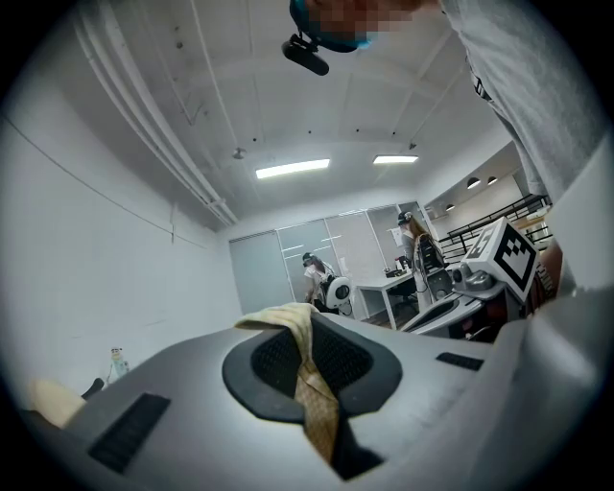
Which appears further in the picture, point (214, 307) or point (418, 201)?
point (418, 201)

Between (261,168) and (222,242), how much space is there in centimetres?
187.9

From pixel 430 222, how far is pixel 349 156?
308.6 centimetres

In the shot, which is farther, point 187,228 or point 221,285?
point 221,285

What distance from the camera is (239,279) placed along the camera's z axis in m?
2.788

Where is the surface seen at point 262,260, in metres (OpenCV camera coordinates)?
(-0.905, 0.373, 2.950)

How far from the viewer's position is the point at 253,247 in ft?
9.844

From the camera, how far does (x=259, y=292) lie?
276.4cm

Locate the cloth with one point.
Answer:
(312, 385)

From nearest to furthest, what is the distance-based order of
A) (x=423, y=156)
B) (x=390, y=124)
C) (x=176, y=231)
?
1. (x=176, y=231)
2. (x=390, y=124)
3. (x=423, y=156)

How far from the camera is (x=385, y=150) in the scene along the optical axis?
118.42 inches

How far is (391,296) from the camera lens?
8.995 ft

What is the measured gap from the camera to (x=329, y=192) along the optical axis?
3542 millimetres

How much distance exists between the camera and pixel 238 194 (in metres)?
3.283

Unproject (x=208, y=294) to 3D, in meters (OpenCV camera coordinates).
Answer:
(-1.602, 0.867, 2.055)

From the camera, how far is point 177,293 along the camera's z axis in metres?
1.369

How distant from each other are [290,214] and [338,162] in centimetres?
172.4

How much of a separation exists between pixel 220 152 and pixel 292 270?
276.9 cm
